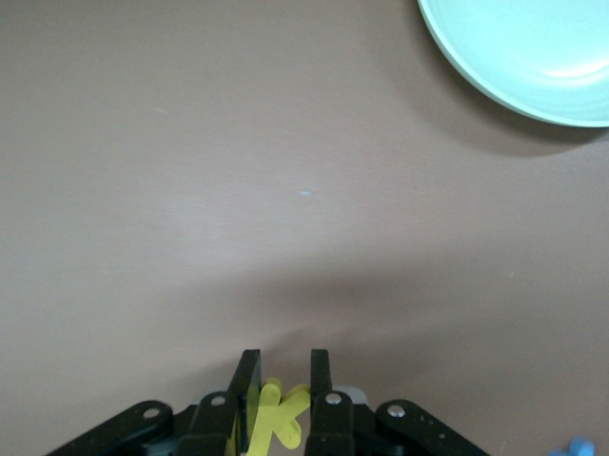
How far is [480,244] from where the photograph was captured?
0.223 meters

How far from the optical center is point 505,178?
22.4cm

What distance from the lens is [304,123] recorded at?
0.222 m

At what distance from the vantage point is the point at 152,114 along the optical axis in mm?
219

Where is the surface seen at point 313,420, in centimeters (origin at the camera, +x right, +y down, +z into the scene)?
(0.2, 5.4, 10.5)

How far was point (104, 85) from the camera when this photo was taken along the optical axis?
0.219 metres

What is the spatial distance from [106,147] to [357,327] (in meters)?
0.184

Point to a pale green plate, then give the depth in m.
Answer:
(533, 57), 0.221 m

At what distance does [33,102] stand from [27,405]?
0.178m

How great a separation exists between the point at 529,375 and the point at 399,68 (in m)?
0.203

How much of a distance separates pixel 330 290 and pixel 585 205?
0.166m

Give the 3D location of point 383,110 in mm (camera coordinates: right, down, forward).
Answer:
(46, -74, 223)

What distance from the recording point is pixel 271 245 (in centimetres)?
21.9

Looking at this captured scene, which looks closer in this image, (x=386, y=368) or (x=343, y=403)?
(x=343, y=403)

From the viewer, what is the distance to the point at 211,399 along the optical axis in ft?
0.384

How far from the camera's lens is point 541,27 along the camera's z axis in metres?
0.221

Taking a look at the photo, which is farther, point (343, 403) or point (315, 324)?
point (315, 324)
